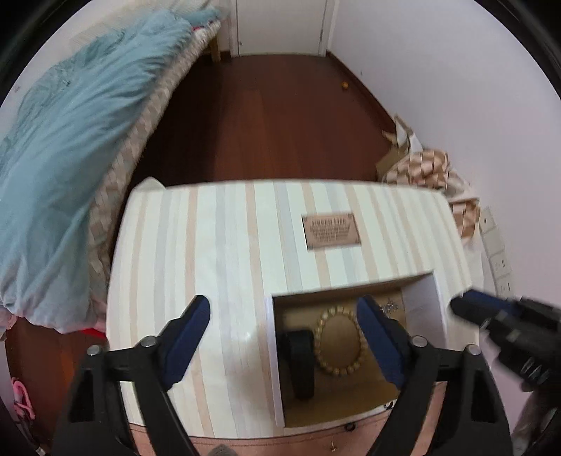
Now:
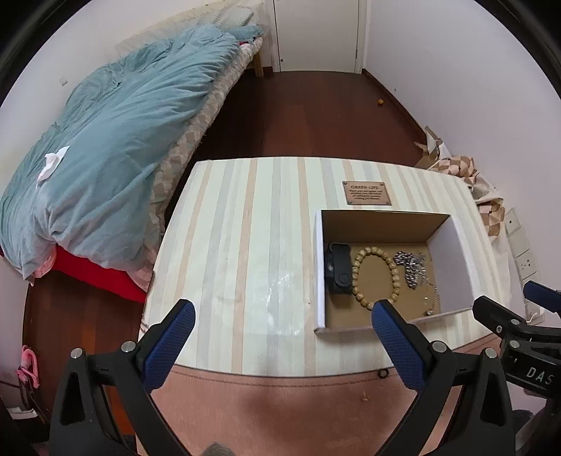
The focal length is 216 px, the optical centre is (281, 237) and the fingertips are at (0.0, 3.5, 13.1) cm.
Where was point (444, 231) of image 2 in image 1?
[422, 286]
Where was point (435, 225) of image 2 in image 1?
[413, 277]
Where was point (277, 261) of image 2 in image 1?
[228, 328]
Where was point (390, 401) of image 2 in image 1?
[357, 446]
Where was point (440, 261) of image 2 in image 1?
[414, 315]
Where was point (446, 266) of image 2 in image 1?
[421, 322]
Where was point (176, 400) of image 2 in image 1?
out of view
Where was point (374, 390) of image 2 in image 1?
[342, 440]
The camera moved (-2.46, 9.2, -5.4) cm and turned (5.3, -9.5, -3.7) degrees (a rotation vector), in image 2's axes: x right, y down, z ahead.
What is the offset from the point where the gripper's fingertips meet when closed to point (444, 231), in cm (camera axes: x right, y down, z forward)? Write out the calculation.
Match in image 1: (422, 286)
Lens distortion: too large to triangulate
Estimated depth ≈ 22.2 cm
Right of the camera ≈ 21.1 cm
Down from the camera ≈ -0.8 cm
From the fingertips = (right, down, depth) - fingertips = (21.1, -0.8, 22.2) - (0.0, 3.5, 13.1) = (21.1, -4.3, 9.1) cm
If I closed now, would that point be between the fingertips? no
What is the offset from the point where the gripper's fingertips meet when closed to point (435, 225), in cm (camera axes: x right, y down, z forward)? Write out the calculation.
Match in image 1: (413, 277)
Lens distortion: too large to triangulate
Estimated depth ≈ 23.0 cm
Right of the camera ≈ 20.1 cm
Down from the camera ≈ -1.6 cm
From the fingertips = (right, down, depth) - fingertips = (20.1, -1.6, 23.0) - (0.0, 3.5, 13.1) = (20.1, -5.1, 9.9) cm
If I closed now, would that point be between the fingertips? no
